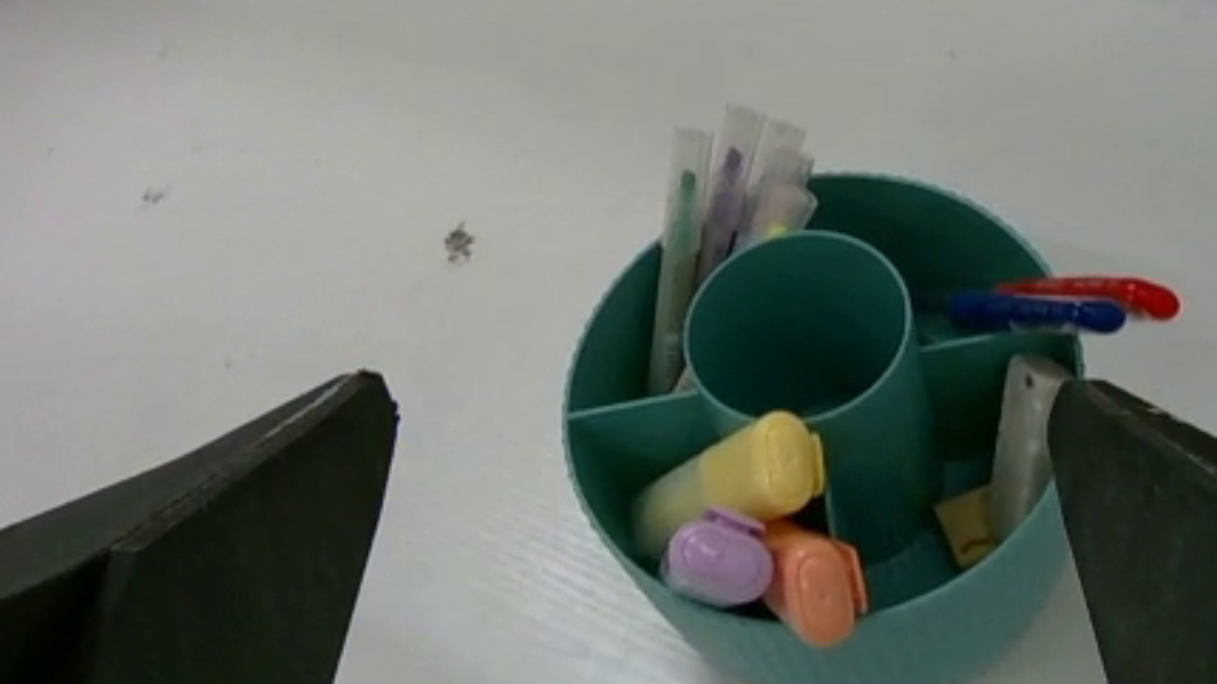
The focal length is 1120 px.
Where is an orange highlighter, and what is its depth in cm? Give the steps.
Pixel: (821, 591)
Opposite edges: (815, 534), (815, 645)
Size in pixels = 645 - 534 = 111 px
Physical size: about 2.4 cm
Distance from the camera = focal length * physical size / size in pixels = 1120 * 2.4 / 111 = 24.2 cm
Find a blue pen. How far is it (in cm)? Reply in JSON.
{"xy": [971, 307], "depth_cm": 31.6}
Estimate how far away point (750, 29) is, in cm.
55.8
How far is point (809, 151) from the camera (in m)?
0.500
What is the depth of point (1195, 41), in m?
0.482
